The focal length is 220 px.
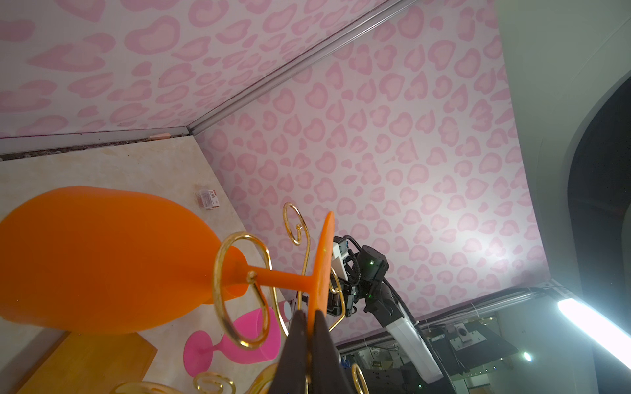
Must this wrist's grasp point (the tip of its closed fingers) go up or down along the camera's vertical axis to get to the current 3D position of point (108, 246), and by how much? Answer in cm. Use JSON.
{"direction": "up", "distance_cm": 2.8}

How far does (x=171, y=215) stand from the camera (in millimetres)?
131

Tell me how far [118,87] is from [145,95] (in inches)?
2.52

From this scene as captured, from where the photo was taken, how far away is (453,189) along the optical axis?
761 mm

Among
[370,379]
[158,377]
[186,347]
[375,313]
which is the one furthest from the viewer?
[370,379]

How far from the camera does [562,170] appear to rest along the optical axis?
1861 mm

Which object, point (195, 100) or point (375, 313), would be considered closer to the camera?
point (375, 313)

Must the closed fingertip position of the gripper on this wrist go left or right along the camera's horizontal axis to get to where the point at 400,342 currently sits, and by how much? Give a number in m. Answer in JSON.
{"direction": "right", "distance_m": 0.224}

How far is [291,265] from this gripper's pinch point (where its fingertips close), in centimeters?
83.0

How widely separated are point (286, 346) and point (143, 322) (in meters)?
0.09

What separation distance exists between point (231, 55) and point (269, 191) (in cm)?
44.0

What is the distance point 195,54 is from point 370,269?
0.53m

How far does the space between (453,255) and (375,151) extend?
48.5 cm

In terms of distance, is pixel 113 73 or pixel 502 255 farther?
pixel 502 255

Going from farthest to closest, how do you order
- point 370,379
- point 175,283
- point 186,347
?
point 370,379, point 186,347, point 175,283

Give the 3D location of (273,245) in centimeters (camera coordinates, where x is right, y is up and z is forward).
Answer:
(-13.4, -17.8, 87.4)

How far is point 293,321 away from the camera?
0.280 ft

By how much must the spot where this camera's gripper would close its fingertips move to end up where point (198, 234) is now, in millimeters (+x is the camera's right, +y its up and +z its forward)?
(-64, 30, 37)

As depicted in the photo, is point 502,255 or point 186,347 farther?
point 502,255

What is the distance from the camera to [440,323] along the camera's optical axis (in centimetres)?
87.4

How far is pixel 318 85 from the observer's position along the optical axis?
68.6cm

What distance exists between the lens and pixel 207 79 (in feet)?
1.59

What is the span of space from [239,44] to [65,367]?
512mm

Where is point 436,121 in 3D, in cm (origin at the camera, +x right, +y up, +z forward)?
(40.9, 22.4, 69.8)

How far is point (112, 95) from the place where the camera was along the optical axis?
359mm

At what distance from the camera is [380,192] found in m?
0.78

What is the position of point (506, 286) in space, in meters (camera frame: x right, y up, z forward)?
(0.760, -0.318, 0.839)
